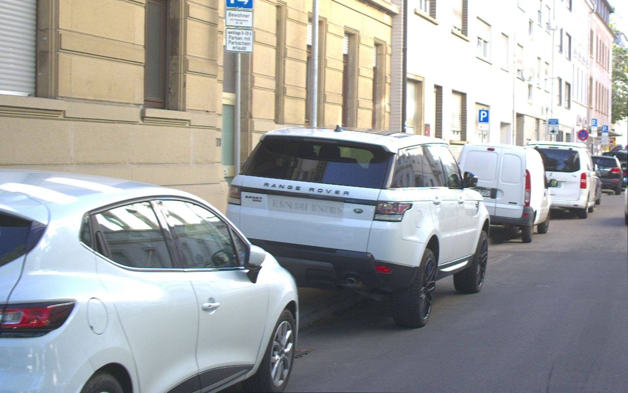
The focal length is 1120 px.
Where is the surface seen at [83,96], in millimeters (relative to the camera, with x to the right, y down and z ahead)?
(-2357, -981, 11563)

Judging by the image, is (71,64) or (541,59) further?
(541,59)

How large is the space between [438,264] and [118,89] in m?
4.08

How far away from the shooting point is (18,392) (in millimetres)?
4624

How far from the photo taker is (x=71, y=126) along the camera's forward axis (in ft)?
37.4

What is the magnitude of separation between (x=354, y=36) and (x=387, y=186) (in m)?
13.9

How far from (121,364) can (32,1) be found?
22.3 feet

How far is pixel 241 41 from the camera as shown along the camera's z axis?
14638 mm

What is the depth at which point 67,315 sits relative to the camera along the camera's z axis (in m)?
4.75

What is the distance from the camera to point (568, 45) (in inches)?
2364

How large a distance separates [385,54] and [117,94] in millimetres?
14383

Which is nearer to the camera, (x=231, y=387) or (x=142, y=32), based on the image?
(x=231, y=387)

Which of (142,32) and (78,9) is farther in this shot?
(142,32)

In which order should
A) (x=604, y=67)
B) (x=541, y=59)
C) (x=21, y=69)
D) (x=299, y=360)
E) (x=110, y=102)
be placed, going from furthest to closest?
(x=604, y=67) > (x=541, y=59) > (x=110, y=102) > (x=21, y=69) > (x=299, y=360)

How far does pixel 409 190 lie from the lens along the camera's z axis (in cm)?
1001

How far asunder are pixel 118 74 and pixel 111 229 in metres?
6.85

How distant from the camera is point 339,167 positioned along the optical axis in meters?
10.2

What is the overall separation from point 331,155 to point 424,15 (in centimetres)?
1777

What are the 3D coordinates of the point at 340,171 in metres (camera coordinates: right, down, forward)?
(0.25, -0.19, 10.08)

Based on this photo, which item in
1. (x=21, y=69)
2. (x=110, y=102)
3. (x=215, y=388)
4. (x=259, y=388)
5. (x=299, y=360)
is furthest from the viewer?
(x=110, y=102)

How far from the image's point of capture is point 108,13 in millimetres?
12000

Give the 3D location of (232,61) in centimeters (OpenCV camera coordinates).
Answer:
(-113, -184, 1591)

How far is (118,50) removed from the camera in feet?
40.1
